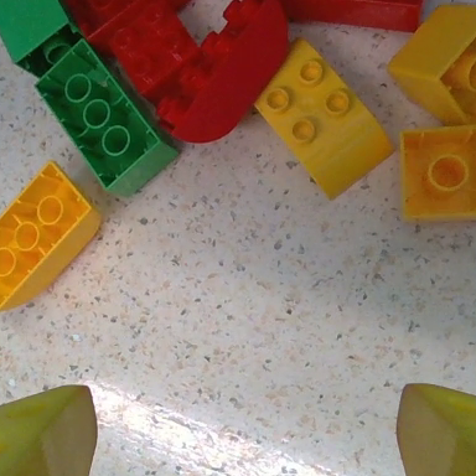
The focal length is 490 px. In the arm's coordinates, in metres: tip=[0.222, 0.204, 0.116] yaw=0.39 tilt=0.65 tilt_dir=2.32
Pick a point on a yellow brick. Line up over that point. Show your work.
Yellow brick: pixel (315, 113)
Spot straight below the gripper: (314, 352)
Error right in the picture ≈ 0.006 m
Error up in the picture ≈ 0.091 m
Picture right, in the arm's axes = (cos(yaw), sin(yaw)) = (cos(0.39), sin(0.39)) = (0.925, 0.380)
Picture up, in the arm's axes = (-sin(yaw), cos(yaw)) = (-0.380, 0.925)
Move = error right × picture right + error up × picture up = 0.006 × (0.925, 0.380) + 0.091 × (-0.380, 0.925) = (-0.029, 0.086) m
New position = tip + move = (0.222, 0.204) + (-0.029, 0.086) = (0.193, 0.290) m
Distance to move = √((-0.029)² + 0.086²) = 0.091 m
Lined up already (within 0.02 m)? 0.091 ≥ 0.02, so no
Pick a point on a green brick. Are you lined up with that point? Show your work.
Green brick: pixel (119, 141)
Spot straight below the gripper: (314, 352)
Error right in the picture ≈ -0.079 m
Error up in the picture ≈ 0.090 m
Picture right, in the arm's axes = (cos(yaw), sin(yaw)) = (cos(0.39), sin(0.39)) = (0.925, 0.380)
Picture up, in the arm's axes = (-sin(yaw), cos(yaw)) = (-0.380, 0.925)
Move = error right × picture right + error up × picture up = -0.079 × (0.925, 0.380) + 0.090 × (-0.380, 0.925) = (-0.107, 0.053) m
New position = tip + move = (0.222, 0.204) + (-0.107, 0.053) = (0.115, 0.257) m
Distance to move = √((-0.107)² + 0.053²) = 0.119 m
Lined up (within 0.02 m)? 0.119 ≥ 0.02, so no
